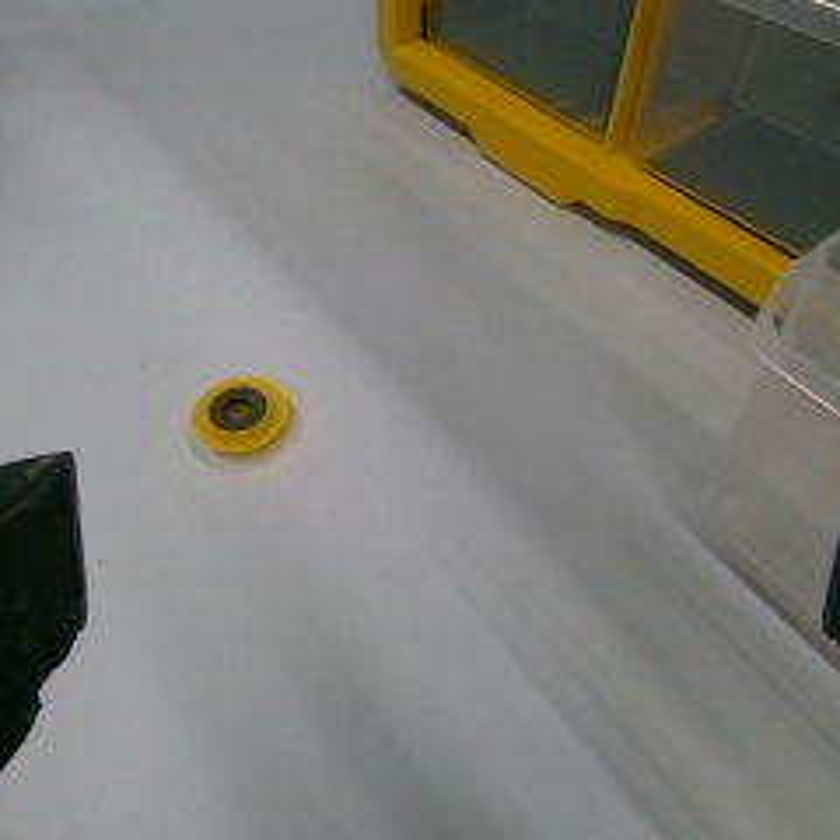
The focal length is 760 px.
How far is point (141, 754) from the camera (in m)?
0.18
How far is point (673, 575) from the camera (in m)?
0.20
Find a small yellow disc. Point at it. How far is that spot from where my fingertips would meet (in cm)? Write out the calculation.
Where the fingertips would meet: pixel (437, 464), depth ≈ 11.2 cm
Small yellow disc: pixel (239, 411), depth ≈ 23.8 cm
Forward = object depth - fingertip depth = 23.8 - 11.2 = 12.6 cm
Right of the fingertips ≈ -5.2 cm
Down from the fingertips ≈ -0.9 cm
Straight-line distance = √(forward² + right² + down²) = √(12.6² + (-5.2)² + (-0.9)²) = 13.7 cm
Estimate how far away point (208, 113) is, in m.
0.36
